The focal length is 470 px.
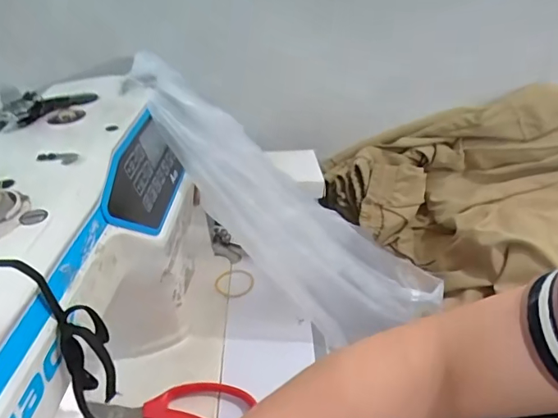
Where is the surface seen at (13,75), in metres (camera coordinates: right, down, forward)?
(-0.343, -0.172, 0.608)

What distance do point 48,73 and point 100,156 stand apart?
397mm

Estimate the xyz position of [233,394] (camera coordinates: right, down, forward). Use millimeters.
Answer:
(-38, 155, 393)

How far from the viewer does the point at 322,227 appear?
0.474 meters

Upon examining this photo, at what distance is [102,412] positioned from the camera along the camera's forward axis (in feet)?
1.266

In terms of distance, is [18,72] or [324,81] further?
[324,81]

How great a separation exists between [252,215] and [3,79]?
423 millimetres

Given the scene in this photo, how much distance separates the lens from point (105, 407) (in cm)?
38.6

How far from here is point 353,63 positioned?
0.688 m

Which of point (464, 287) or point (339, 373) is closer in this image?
point (339, 373)

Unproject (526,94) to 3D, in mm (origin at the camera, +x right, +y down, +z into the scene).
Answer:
(366, -169, 697)

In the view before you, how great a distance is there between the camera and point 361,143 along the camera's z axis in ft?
2.380

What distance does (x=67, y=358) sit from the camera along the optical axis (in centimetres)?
22.5

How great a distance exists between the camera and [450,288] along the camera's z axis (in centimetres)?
64.1

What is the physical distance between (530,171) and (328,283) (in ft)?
1.569

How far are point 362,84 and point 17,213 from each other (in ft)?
2.015

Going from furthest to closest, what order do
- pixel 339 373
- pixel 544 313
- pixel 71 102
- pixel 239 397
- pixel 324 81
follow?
pixel 324 81
pixel 239 397
pixel 71 102
pixel 339 373
pixel 544 313

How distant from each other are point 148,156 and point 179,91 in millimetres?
76

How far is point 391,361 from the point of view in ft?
0.942

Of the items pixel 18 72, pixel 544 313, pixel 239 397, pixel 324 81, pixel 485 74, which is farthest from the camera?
pixel 324 81

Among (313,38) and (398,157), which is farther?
(398,157)

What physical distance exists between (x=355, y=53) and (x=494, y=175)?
30.7 cm

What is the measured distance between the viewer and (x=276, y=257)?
431 millimetres
